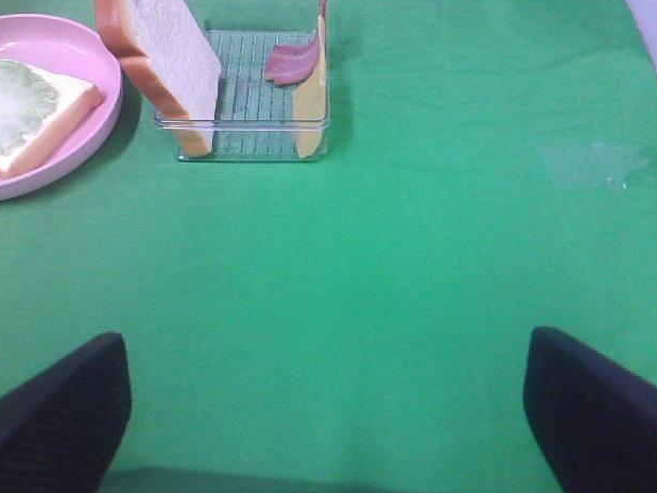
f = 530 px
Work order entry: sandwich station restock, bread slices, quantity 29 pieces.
**Question:** Does the gap between the lens and the plate located at (99,120) exceed 90 centimeters?
**Answer:** nope

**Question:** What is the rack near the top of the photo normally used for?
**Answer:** Holding or draining items

**Question:** Between point (348,352) and point (479,183), what's closest to the camera?
**Answer:** point (348,352)

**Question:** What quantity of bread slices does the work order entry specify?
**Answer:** 29 pieces

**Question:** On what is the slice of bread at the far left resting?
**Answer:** A pink plate

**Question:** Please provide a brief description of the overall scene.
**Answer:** The photo shows a largely empty green surface, with two dark gripper fingers visible at the lower left and lower right. At the upper left, a bread slice topped with something pale green lies on a pink plate. Beside it, a rack holds an upright bread slice, a thin tan item and a purplish-pink item.

